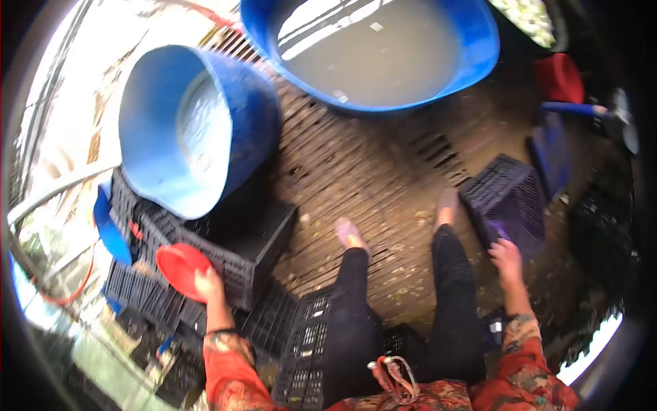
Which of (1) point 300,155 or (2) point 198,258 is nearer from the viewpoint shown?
(2) point 198,258

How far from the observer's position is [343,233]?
3.002 ft

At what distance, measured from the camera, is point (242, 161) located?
54.0 cm

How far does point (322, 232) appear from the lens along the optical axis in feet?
3.16

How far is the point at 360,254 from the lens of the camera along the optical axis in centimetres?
80.6

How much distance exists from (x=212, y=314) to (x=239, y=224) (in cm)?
64.8

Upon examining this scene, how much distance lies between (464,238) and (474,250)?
123mm

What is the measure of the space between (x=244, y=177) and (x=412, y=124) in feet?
2.09

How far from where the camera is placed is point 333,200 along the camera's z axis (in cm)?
91.1

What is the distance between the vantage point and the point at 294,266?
1.07 metres

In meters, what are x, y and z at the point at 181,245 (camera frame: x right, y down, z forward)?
(-0.430, 0.117, 0.506)

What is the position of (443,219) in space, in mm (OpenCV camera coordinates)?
(493, 53, 780)

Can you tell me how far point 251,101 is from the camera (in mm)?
533

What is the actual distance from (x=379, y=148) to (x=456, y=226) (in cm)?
49.5

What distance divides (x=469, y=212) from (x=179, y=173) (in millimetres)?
1331

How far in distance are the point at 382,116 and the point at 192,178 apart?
2.755 feet

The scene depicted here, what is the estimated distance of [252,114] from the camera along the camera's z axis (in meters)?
0.55

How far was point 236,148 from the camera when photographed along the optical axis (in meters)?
0.48

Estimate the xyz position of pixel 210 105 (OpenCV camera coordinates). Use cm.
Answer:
(-52.5, -45.9, 77.1)
